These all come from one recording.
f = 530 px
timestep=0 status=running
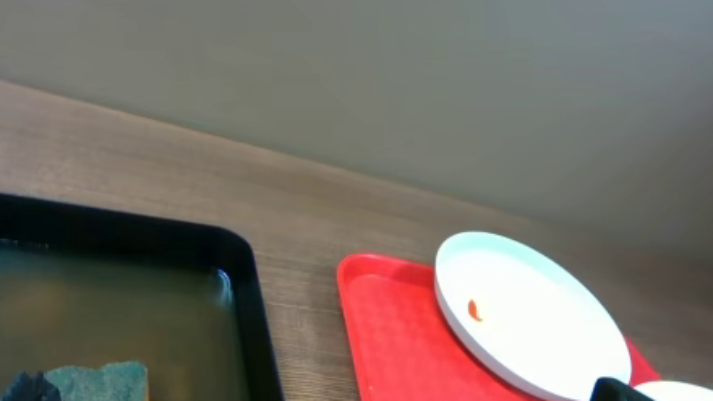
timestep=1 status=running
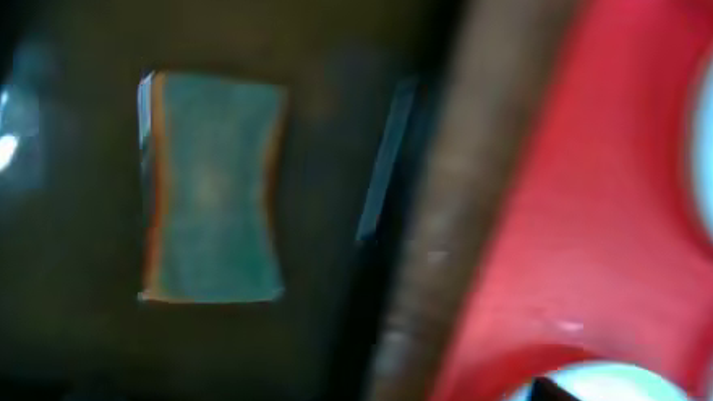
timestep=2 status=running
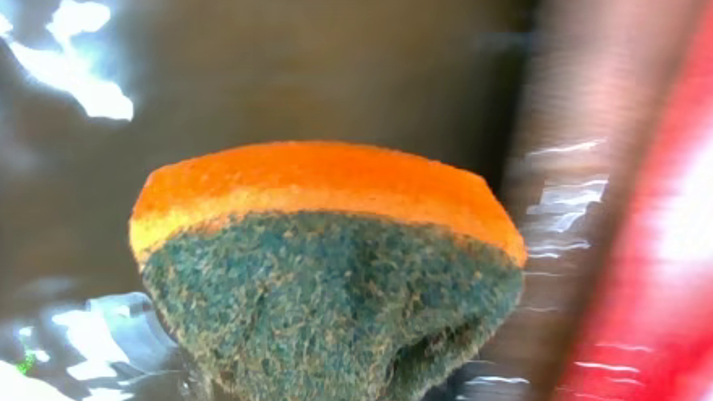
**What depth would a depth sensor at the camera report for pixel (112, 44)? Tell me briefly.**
15.2 cm, roughly.

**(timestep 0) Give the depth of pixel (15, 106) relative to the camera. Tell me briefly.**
48.3 cm or so.

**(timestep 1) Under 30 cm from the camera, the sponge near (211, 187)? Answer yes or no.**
yes

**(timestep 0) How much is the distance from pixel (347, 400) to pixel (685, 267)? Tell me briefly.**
71.6 cm or so.

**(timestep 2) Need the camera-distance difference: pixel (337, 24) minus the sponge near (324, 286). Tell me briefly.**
The gap is 9.5 cm.

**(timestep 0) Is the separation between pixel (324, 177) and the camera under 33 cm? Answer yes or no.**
no

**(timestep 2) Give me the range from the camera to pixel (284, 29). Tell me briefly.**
The depth is 16.0 cm.

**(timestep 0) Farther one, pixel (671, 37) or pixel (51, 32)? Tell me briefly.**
Pixel (671, 37), it's more distant.

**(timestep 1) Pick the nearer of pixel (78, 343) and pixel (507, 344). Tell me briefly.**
Pixel (78, 343) is closer to the camera.

